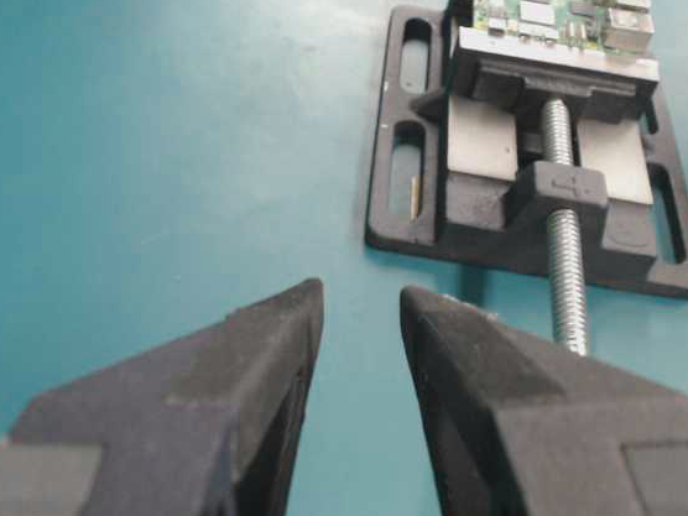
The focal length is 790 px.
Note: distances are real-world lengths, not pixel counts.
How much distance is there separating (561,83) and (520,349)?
0.319 meters

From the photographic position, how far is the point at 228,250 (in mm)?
357

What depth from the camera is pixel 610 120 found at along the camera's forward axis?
405 millimetres

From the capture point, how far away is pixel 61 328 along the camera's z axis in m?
0.319

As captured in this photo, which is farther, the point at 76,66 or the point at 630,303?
the point at 76,66

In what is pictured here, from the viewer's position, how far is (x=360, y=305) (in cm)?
34.8

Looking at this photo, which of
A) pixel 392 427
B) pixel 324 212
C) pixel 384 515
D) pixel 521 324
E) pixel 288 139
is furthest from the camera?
pixel 288 139

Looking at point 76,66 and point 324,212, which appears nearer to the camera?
point 324,212

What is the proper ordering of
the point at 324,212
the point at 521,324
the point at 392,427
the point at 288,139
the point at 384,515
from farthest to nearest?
1. the point at 288,139
2. the point at 324,212
3. the point at 521,324
4. the point at 392,427
5. the point at 384,515

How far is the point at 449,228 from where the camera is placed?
13.92 inches

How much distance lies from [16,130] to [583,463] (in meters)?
0.371

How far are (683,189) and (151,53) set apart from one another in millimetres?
296

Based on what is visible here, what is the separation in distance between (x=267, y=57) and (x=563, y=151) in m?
0.181

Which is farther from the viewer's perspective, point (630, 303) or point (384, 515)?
point (630, 303)

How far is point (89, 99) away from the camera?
40.6 cm

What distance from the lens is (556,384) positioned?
0.086m

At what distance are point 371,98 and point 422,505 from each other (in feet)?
0.770

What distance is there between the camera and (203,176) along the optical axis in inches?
15.09

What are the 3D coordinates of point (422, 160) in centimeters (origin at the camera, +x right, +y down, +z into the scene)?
(4.1, -5.1, 40.9)

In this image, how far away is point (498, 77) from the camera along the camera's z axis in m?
0.391

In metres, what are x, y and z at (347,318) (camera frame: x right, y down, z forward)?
(0.001, 0.026, 0.343)

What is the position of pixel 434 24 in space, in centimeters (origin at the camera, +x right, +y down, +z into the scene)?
(5.5, -14.2, 48.1)

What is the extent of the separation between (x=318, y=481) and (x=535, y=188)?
0.494ft
